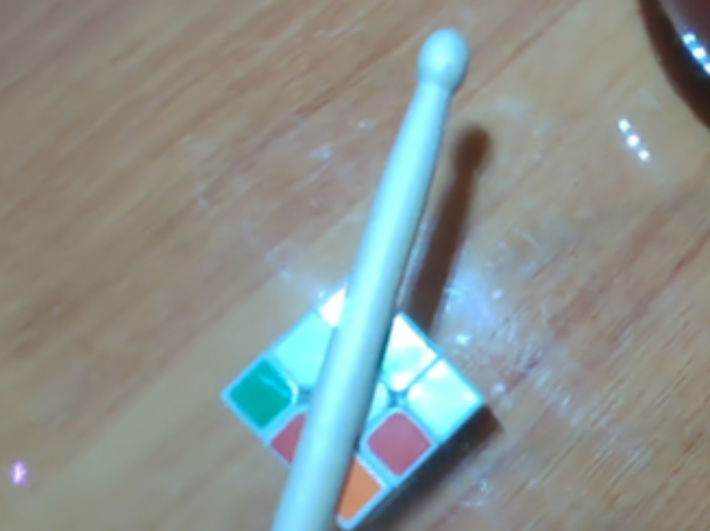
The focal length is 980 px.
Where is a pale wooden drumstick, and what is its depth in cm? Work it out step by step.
Pixel: (340, 401)
Edge pixels: (312, 398), (366, 415)
Apparent size = sqrt((366 - 312)^2 + (415 - 398)^2) = 57 px
Actual size: about 1.6 cm
Depth = focal length * actual size / apparent size = 980 * 1.6 / 57 = 27.5 cm
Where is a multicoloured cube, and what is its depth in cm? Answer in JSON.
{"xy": [427, 401], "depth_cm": 28.4}
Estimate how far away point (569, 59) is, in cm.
34.6
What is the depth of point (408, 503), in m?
0.339
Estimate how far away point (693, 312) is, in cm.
34.2
